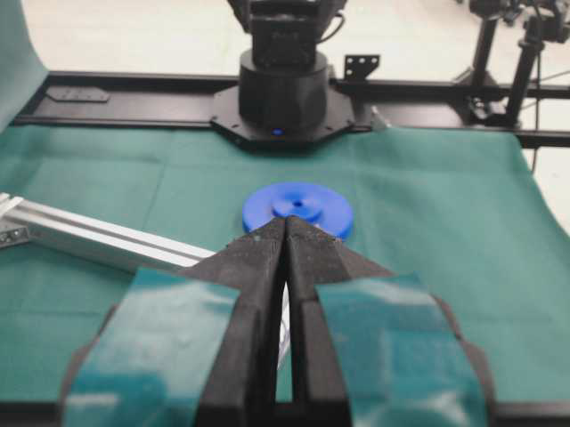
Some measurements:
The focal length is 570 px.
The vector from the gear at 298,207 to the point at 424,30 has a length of 2797 mm.
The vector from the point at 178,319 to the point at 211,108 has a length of 696 mm.
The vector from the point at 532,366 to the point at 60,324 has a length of 361 mm.
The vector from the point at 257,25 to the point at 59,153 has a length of 263 mm.
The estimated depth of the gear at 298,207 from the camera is 532 mm.
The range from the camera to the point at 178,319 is 63 mm.
